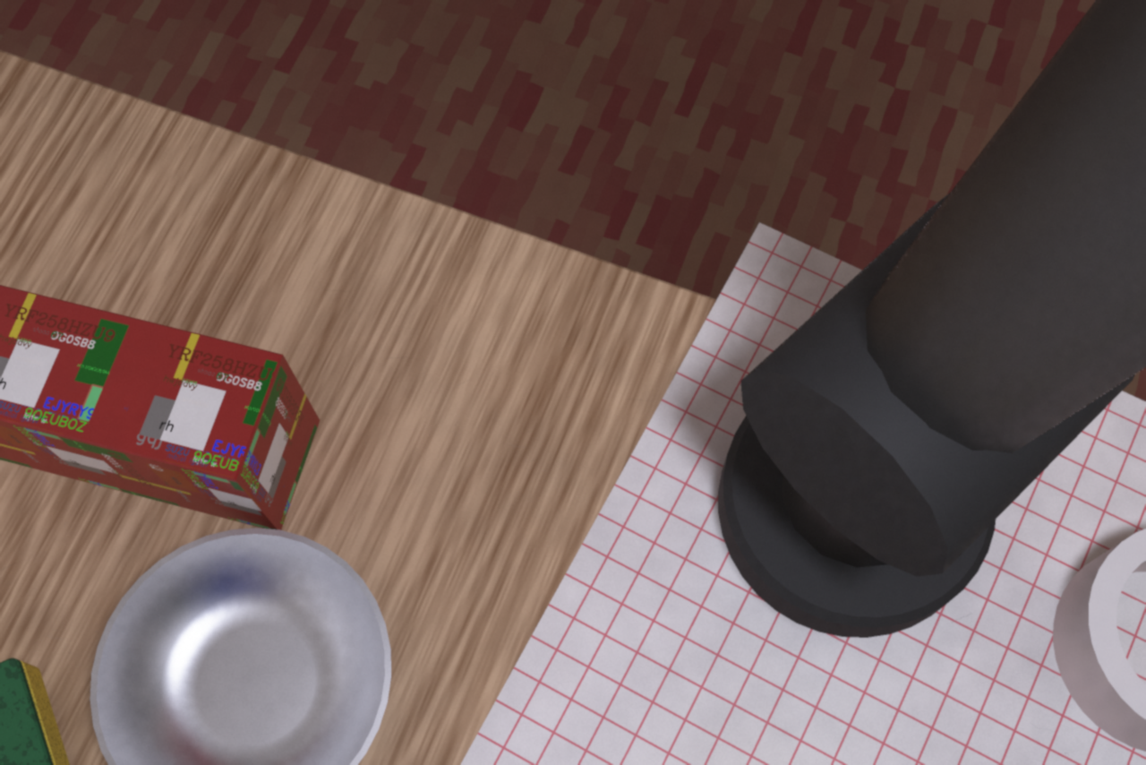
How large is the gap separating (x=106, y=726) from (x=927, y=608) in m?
0.38

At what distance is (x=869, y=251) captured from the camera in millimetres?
1616

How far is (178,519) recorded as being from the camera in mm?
662

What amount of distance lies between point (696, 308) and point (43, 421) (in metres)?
0.33

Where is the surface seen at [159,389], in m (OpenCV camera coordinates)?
(-0.187, 0.003, 0.589)

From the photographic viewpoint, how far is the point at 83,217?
725mm

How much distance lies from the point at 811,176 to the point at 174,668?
120.9 centimetres

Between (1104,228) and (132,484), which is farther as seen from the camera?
(132,484)

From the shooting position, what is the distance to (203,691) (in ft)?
2.06

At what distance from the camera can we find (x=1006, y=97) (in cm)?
169.5

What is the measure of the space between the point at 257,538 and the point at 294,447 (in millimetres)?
49

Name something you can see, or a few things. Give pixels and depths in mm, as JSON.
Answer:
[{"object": "bowl", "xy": [243, 657], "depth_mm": 632}]

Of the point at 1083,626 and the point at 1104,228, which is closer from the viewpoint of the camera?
the point at 1104,228

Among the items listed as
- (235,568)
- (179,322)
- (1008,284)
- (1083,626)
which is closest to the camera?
(1008,284)

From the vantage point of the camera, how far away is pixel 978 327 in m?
0.37

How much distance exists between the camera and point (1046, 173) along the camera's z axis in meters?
0.31

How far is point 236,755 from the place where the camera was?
615 mm

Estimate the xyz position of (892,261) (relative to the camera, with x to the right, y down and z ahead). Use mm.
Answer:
(118, -45, 479)
